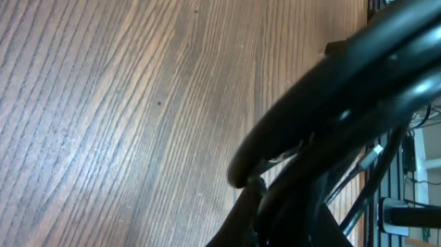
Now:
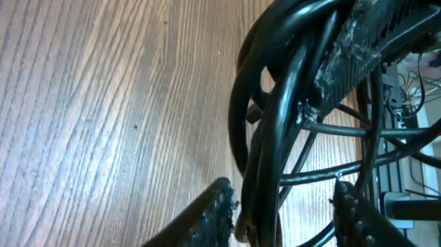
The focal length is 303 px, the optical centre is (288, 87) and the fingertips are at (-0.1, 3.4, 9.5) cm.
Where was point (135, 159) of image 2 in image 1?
[156, 133]
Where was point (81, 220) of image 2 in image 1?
[101, 182]
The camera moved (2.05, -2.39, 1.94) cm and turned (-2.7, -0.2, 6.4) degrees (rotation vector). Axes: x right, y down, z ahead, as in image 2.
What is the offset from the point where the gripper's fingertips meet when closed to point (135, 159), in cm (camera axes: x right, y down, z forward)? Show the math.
In image 1: (156, 133)
Lens distortion: small
With the camera's turn undone = (156, 133) rotated by (2.7, 0.2, -6.4) degrees = (163, 133)
Parallax in x = 163 - 135 = 28 px
Pixels from centre = 163 - 288 = -125 px
Depth = (focal length · move right - pixels from centre · move ahead) / parallax = (303 · 2.05 - (-125) · 1.94) / 28 = (621.15 - (-242.5)) / 28 = 863.65 / 28 = 30.8 cm
Right of the camera ≈ -15.7 cm
Down from the camera ≈ 7.4 cm
Offset = (right, down, depth) - fingertips = (-15.7, 7.4, 30.8) - (-0.1, 3.4, 9.5) = (-15.6, 4.0, 21.3) cm
Between the fingers? no
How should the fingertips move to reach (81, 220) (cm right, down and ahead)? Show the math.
In image 1: (101, 182)
Lens distortion: small
With the camera's turn undone = (101, 182) rotated by (2.7, 0.2, -6.4) degrees = (116, 186)
Parallax in x = 116 - 81 = 35 px
Pixels from centre = 116 - 288 = -172 px
Depth = (focal length · move right - pixels from centre · move ahead) / parallax = (303 · 2.05 - (-172) · 1.94) / 35 = (621.15 - (-333.68)) / 35 = 954.83 / 35 = 27.3 cm
Right of the camera ≈ -19.0 cm
Down from the camera ≈ 12.2 cm
Offset = (right, down, depth) - fingertips = (-19.0, 12.2, 27.3) - (-0.1, 3.4, 9.5) = (-18.9, 8.8, 17.8) cm
Between the fingers? no
